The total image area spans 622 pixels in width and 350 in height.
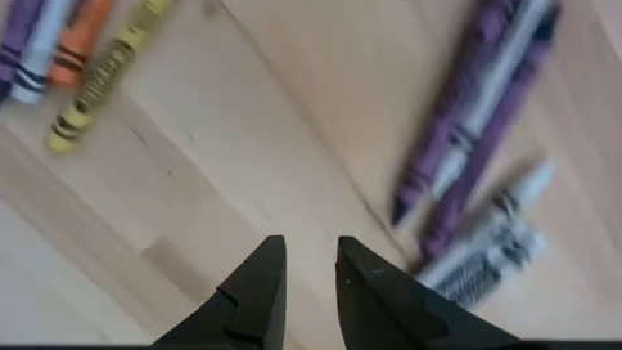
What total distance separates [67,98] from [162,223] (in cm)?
5.6

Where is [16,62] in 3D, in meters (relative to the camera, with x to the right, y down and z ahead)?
(-0.096, -0.037, 0.130)

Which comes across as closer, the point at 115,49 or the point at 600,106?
the point at 115,49

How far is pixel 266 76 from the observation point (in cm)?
14.2

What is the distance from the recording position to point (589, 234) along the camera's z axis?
6.69 inches

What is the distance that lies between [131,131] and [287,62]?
0.06m

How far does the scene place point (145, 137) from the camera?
0.15 m

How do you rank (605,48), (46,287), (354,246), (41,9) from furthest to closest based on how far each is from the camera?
(46,287)
(605,48)
(41,9)
(354,246)

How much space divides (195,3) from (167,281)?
10.9cm

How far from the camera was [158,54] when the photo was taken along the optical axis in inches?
5.41

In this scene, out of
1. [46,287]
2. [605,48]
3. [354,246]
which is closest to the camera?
[354,246]

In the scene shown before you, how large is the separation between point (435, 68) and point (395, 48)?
0.01m

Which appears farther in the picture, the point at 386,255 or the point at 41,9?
the point at 386,255

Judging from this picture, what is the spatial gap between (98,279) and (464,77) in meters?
0.16

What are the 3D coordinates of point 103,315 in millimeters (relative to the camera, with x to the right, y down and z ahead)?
(-92, 62, 176)

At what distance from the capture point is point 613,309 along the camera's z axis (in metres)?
0.18

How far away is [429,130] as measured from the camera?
0.15m

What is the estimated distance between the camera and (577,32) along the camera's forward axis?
14.2 centimetres

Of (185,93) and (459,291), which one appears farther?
(459,291)

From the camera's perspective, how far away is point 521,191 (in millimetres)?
159

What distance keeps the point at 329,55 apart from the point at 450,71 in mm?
41

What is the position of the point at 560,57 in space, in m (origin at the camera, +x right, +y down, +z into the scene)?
(0.082, -0.039, 0.145)

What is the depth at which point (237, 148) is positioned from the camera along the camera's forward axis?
5.95 inches
